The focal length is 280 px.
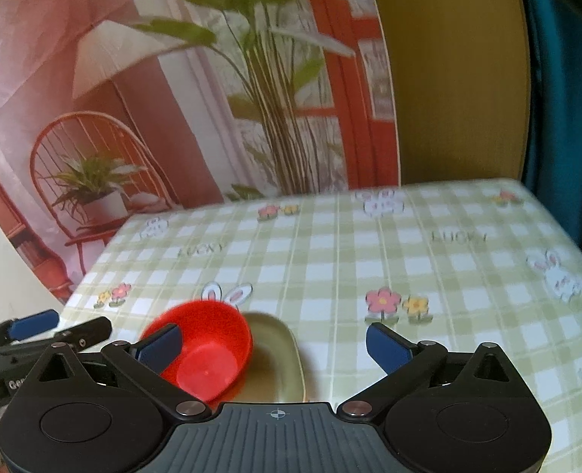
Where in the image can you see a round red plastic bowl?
(208, 350)

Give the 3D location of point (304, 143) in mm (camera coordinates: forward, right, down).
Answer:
(535, 27, -179)

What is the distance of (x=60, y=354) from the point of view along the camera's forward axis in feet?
0.205

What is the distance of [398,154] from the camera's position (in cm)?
50.9

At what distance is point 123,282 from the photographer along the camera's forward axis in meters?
0.450

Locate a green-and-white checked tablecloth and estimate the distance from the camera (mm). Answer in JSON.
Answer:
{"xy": [363, 259], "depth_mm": 382}

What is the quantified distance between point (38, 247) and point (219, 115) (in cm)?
79.3

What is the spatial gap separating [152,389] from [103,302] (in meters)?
0.473

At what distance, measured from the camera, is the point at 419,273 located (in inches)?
13.41

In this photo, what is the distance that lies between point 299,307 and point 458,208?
320mm

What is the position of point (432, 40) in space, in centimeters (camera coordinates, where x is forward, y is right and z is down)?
(38.2, 26.0, -36.2)

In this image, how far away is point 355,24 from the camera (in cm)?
36.9

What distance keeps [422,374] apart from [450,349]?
235mm

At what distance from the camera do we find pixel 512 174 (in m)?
0.477

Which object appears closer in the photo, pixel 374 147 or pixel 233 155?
pixel 374 147

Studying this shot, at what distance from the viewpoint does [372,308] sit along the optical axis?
316 mm

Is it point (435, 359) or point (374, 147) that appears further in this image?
point (374, 147)

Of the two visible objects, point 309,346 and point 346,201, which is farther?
point 346,201

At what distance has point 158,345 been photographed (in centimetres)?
9.8
